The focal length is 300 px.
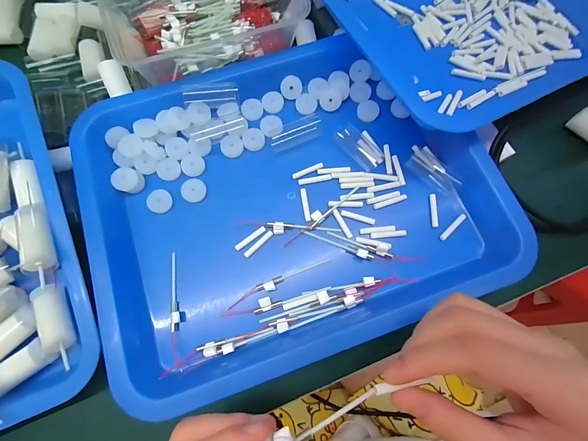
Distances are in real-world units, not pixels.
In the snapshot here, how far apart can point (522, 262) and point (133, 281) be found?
30.4cm

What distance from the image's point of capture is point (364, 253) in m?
0.247

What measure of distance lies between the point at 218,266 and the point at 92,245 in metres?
0.096

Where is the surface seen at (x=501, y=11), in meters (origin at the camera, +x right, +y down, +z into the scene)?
(0.211, -0.213, 0.303)

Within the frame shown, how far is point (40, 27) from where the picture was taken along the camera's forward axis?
30.6 cm

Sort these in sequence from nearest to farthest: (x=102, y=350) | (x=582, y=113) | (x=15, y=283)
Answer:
(x=102, y=350) → (x=15, y=283) → (x=582, y=113)

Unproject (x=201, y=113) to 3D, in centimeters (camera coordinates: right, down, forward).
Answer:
(-8.7, -10.1, 28.0)

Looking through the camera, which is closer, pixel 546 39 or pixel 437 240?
pixel 437 240

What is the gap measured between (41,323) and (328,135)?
0.273 m

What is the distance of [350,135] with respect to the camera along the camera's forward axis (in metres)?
0.284

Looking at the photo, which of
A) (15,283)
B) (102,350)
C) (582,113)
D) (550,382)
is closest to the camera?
(550,382)

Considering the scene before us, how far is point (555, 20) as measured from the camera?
0.303 meters

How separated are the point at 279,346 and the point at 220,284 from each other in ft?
0.223

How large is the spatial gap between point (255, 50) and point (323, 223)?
18.1 centimetres

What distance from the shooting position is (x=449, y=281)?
0.243 metres

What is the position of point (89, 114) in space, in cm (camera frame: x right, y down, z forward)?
(-18.1, -9.5, 26.5)

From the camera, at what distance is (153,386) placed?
0.679 ft

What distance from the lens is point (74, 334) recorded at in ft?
0.708

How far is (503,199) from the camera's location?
0.790 ft

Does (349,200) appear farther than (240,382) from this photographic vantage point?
Yes

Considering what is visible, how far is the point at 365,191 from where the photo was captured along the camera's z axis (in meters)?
0.271

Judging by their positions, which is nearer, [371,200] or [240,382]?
[240,382]

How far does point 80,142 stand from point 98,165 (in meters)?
0.023
